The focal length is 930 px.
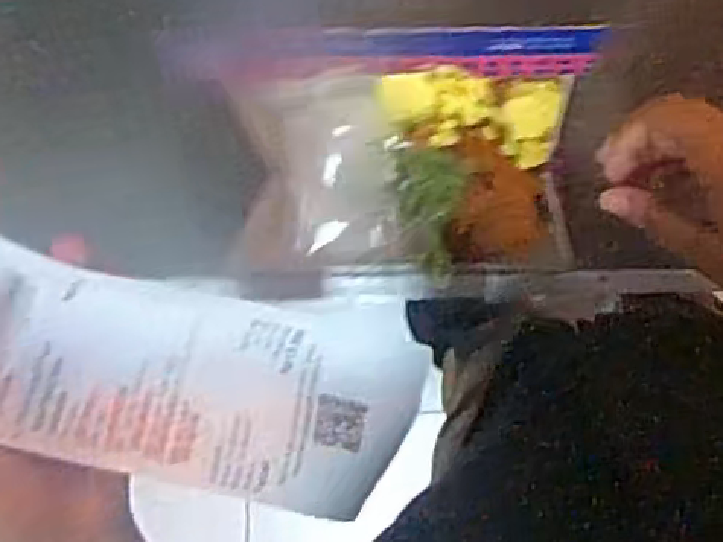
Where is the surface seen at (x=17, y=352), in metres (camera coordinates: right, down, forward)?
(-0.110, 0.026, 0.348)

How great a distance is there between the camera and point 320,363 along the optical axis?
39.2 centimetres

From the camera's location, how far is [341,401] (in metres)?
0.391

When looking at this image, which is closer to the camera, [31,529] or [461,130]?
[31,529]

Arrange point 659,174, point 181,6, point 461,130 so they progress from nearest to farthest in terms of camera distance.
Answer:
point 659,174
point 461,130
point 181,6

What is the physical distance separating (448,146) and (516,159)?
0.039 m

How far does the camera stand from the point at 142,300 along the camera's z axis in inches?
14.60

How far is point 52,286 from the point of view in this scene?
356 millimetres

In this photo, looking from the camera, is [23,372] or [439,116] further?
[439,116]

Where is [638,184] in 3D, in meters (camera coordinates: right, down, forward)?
(0.118, -0.037, 0.381)

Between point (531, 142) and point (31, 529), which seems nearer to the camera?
point (31, 529)

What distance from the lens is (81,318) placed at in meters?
0.360

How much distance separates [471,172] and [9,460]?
23.6 cm

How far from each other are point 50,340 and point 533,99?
0.259 metres

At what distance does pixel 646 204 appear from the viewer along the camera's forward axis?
38.2 centimetres

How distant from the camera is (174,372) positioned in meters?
0.370

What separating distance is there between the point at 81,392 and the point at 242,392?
0.055m

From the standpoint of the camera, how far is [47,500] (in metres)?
0.338

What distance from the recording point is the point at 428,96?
48.7cm

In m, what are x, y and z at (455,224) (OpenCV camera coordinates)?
(0.049, -0.024, 0.471)

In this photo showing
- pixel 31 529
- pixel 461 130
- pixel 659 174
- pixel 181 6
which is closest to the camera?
pixel 31 529

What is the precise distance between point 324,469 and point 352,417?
0.023m

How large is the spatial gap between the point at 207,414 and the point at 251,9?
0.280 metres
